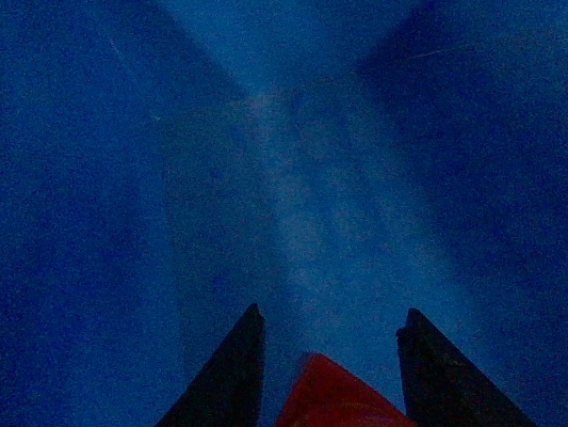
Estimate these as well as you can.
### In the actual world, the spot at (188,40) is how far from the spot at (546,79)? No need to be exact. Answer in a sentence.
That's roughly 24 centimeters.

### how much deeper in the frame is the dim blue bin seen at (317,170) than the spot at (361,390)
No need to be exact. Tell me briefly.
About 17 centimeters further away.

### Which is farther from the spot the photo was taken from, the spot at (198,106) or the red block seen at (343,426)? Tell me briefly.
The spot at (198,106), I'd say.

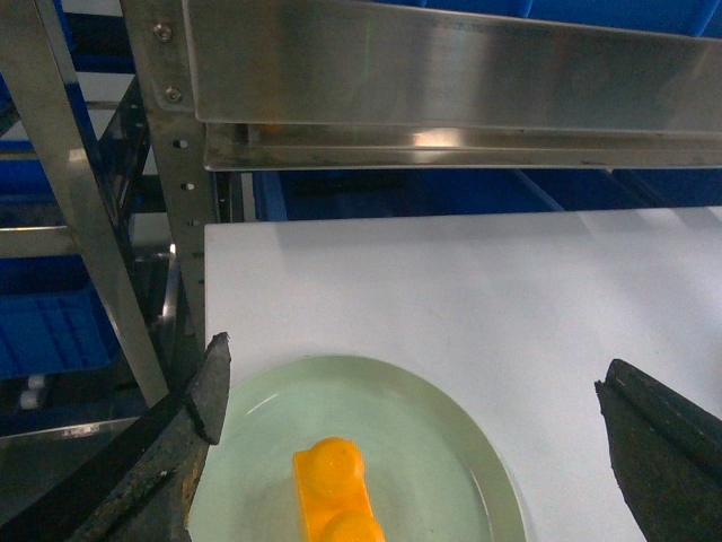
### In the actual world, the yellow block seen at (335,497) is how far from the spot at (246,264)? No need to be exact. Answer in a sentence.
That's roughly 20 centimeters.

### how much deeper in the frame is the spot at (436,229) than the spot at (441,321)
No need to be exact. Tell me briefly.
About 7 centimeters further away.

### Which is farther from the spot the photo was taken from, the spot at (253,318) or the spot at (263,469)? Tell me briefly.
The spot at (253,318), I'd say.

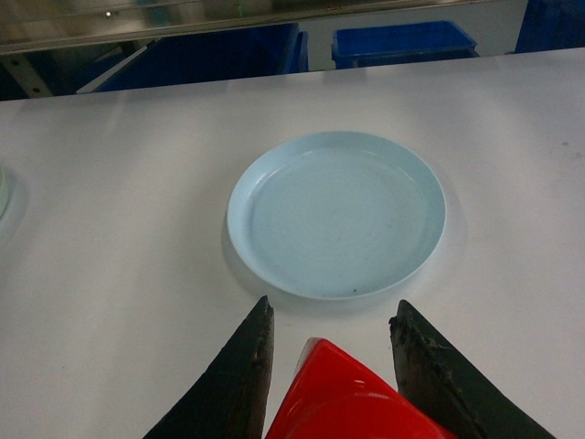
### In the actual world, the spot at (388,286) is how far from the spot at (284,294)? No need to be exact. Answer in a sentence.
That's roughly 8 centimeters.

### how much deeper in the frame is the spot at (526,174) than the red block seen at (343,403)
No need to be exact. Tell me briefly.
About 28 centimeters further away.

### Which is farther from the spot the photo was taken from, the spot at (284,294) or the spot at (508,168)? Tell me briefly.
The spot at (508,168), I'd say.

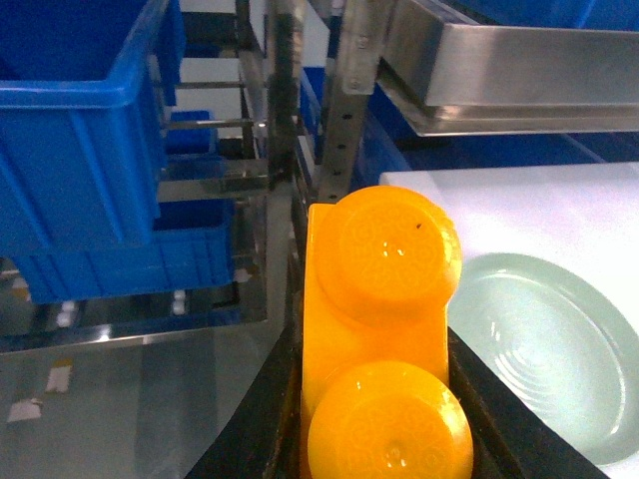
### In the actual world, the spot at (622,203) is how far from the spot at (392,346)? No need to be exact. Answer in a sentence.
That's roughly 55 centimeters.

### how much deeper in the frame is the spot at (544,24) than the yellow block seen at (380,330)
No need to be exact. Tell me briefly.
About 29 centimeters further away.

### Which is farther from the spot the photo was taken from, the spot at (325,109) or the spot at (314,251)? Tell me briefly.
The spot at (325,109), I'd say.

